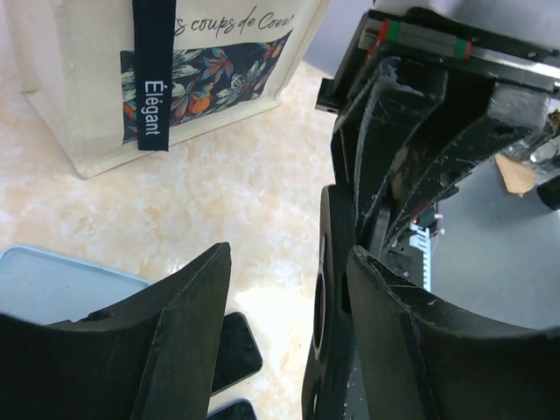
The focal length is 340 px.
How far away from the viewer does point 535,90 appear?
11.2 cm

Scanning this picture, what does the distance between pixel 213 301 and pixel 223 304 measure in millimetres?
20

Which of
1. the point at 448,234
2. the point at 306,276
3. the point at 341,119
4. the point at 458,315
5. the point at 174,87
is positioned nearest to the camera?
the point at 458,315

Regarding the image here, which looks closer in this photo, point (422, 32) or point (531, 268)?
point (422, 32)

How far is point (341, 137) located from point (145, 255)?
0.983ft

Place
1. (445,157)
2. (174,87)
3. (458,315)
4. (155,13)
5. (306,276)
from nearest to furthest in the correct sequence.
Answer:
(458,315) < (445,157) < (155,13) < (174,87) < (306,276)

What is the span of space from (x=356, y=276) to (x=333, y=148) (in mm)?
100

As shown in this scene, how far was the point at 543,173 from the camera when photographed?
815mm

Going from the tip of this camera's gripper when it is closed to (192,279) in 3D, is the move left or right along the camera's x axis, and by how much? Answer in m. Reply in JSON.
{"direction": "left", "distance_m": 0.028}

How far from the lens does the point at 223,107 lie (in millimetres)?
485

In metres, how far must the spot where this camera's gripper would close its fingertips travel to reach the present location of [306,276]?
0.328

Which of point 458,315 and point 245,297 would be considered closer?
point 458,315

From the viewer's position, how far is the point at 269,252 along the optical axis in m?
0.462

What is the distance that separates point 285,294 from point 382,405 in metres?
0.358

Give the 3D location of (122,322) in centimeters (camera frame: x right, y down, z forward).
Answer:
(-3.2, 2.2, 6.8)

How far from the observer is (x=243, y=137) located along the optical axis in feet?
1.744

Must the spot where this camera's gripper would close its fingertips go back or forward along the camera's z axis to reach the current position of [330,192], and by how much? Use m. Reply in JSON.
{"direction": "forward", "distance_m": 0.021}

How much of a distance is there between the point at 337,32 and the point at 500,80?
66.0cm

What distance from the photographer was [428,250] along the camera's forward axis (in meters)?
0.575

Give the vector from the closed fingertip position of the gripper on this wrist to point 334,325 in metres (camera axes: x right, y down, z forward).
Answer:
(0.024, 0.037, 0.018)

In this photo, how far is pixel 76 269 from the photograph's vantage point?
1.173ft

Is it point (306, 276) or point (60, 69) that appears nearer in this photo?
point (60, 69)

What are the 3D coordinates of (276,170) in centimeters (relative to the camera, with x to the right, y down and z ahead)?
(-1.2, -6.2, 53.0)

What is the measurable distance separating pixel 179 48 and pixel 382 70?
0.293 meters

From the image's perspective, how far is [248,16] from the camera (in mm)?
358

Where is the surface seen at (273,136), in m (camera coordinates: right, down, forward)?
(-0.018, -0.122, 0.558)

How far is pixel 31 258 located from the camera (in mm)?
346
